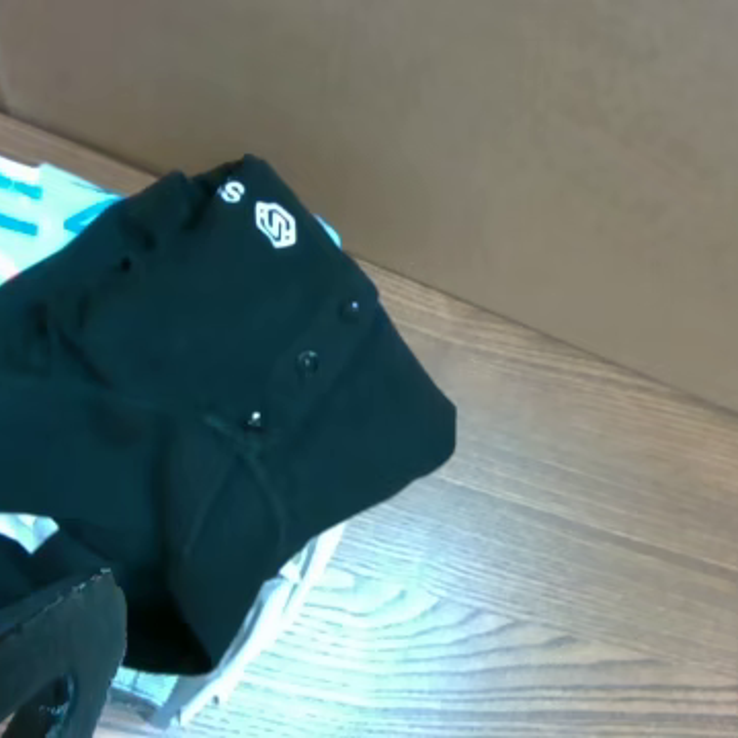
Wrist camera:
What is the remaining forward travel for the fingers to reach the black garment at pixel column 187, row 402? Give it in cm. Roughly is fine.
19cm.
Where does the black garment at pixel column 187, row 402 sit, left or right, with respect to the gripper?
Left.
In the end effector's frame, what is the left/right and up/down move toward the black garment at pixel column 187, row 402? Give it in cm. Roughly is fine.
Left 11cm, down 7cm.
